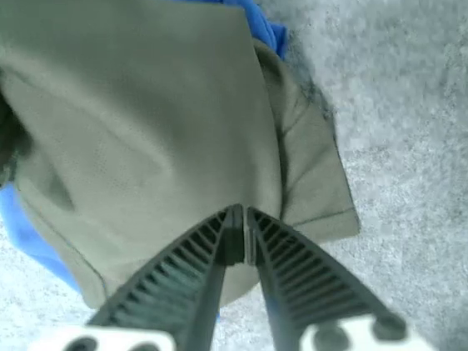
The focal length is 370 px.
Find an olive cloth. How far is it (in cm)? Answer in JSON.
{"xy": [161, 117], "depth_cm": 14.4}
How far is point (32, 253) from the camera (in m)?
0.264
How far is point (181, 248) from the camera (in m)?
0.101
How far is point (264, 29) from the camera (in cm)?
21.6
